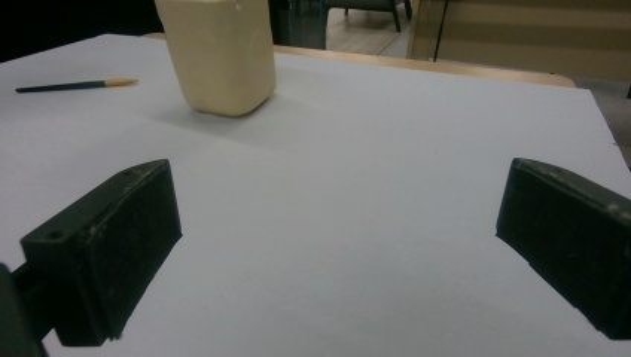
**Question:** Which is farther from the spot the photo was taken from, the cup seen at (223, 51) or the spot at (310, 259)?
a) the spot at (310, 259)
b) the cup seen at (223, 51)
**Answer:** b) the cup seen at (223, 51)

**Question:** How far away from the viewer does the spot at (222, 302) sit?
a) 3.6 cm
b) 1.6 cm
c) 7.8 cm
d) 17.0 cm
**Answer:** d) 17.0 cm

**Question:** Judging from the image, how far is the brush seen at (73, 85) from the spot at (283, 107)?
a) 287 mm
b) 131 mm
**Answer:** a) 287 mm

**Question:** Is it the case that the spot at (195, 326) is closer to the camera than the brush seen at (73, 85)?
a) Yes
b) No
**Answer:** a) Yes

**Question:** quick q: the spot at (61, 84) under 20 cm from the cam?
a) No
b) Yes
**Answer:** a) No

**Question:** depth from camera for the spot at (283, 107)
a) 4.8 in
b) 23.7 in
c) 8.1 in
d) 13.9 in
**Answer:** d) 13.9 in

